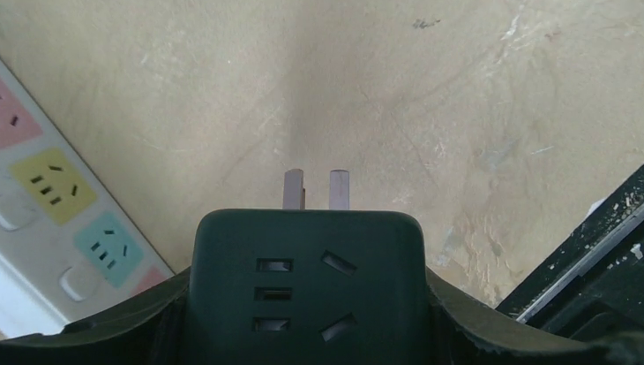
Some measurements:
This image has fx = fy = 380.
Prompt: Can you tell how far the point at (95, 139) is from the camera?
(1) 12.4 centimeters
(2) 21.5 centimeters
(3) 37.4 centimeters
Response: 2

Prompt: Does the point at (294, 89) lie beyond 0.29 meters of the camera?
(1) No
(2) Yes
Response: 1

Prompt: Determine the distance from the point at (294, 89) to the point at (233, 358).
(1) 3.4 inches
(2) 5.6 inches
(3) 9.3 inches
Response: 2

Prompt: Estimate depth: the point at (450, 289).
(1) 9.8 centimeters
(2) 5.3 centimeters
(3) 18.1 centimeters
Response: 1

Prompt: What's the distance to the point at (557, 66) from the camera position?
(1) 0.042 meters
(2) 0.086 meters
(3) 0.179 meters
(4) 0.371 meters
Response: 3

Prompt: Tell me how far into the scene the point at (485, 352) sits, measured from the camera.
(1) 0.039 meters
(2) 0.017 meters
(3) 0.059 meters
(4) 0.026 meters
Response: 3

